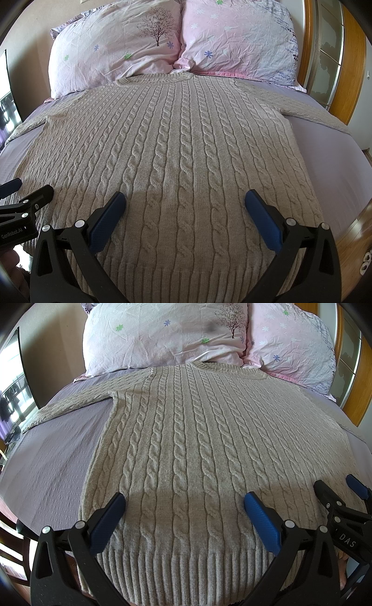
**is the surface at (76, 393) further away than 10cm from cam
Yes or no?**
Yes.

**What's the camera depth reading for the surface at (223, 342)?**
29.6cm.

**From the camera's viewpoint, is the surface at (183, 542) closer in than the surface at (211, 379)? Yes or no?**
Yes.

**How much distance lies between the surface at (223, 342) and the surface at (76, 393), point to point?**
41.7cm.

